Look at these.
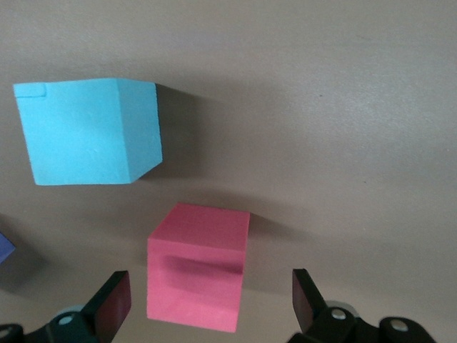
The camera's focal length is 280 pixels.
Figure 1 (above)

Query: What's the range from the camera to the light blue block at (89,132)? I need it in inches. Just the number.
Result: 6.1
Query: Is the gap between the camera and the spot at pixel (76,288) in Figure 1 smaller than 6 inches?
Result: no
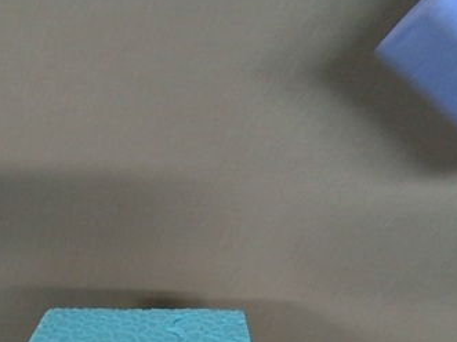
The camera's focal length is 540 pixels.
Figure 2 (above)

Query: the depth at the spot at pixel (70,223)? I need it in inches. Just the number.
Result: 7.6
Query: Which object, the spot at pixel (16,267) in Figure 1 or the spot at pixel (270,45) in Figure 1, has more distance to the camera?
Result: spot at pixel (16,267) in Figure 1
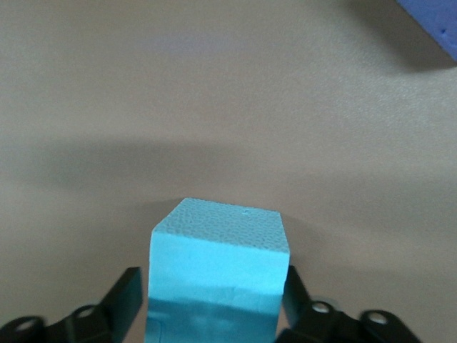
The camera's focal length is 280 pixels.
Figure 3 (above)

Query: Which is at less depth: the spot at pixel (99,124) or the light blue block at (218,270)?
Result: light blue block at (218,270)
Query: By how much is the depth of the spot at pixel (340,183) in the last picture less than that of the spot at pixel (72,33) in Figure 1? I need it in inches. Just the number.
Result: 1.5
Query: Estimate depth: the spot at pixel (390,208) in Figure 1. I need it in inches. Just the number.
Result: 8.0
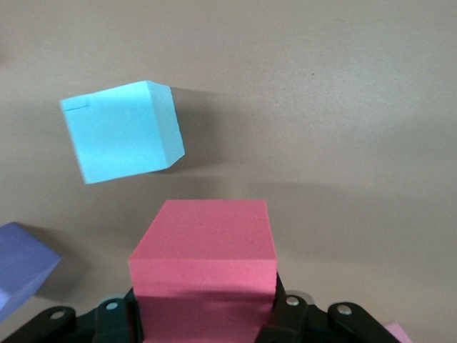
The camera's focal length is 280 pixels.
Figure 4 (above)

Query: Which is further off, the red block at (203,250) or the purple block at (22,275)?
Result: purple block
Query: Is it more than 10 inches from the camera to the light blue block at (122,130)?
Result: no
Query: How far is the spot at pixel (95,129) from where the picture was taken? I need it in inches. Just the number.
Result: 7.4
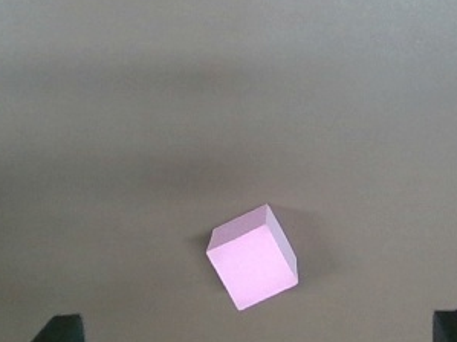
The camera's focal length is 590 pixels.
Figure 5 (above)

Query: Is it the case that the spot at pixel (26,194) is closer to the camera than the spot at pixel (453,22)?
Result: no
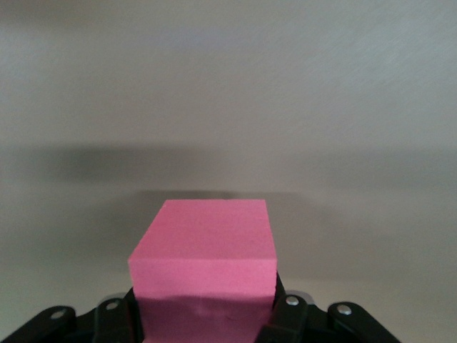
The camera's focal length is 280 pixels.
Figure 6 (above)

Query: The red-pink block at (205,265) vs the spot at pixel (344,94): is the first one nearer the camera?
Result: yes
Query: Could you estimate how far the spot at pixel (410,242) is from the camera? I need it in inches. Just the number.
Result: 8.9
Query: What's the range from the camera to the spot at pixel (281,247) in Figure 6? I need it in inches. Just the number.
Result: 9.2
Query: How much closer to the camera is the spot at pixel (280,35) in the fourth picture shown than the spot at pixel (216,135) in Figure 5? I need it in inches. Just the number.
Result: 13.7
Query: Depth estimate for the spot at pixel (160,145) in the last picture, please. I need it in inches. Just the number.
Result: 8.6
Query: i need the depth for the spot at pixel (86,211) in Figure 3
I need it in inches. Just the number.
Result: 7.1
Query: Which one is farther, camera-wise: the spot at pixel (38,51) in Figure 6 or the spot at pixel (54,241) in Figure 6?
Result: spot at pixel (54,241) in Figure 6
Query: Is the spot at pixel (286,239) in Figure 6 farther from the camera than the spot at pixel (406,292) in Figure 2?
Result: yes
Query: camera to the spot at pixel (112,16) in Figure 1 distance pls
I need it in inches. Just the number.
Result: 7.6
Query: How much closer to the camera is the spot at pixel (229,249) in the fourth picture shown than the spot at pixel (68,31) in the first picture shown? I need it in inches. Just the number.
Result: 3.1
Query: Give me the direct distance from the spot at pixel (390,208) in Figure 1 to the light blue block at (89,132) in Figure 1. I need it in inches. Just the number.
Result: 8.3
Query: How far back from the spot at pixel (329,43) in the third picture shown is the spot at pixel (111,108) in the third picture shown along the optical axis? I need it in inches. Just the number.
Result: 0.9
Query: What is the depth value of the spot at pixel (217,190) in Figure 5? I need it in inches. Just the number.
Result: 22.9
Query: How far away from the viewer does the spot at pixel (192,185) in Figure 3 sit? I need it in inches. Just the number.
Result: 6.7
